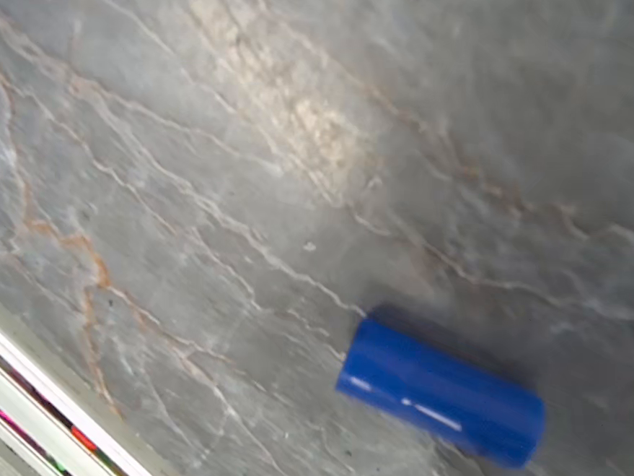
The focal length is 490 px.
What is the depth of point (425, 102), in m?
0.071
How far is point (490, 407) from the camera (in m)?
0.085
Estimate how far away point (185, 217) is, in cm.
9.9
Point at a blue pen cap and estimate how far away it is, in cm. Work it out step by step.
Position in the image: (398, 375)
Opposite edges: (427, 430), (459, 360)
Span in pixels = sqrt((459 - 427)^2 + (430 - 360)^2) = 77 px
Actual span: about 1.3 cm
Distance = focal length * actual span / span in pixels = 490 * 1.3 / 77 = 8.3 cm
